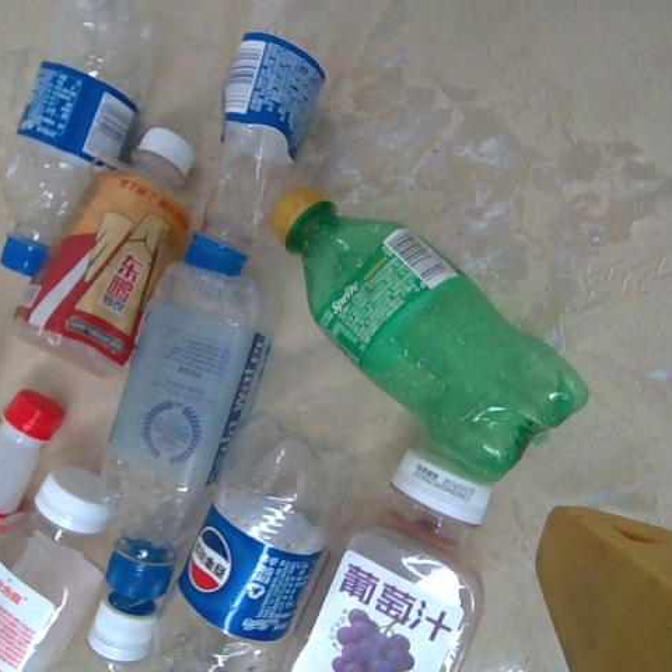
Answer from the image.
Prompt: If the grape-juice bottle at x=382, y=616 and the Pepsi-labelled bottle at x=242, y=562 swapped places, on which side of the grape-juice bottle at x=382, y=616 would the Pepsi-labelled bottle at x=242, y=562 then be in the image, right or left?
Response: right

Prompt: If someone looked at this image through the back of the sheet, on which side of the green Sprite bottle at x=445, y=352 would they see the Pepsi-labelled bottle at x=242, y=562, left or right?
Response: right

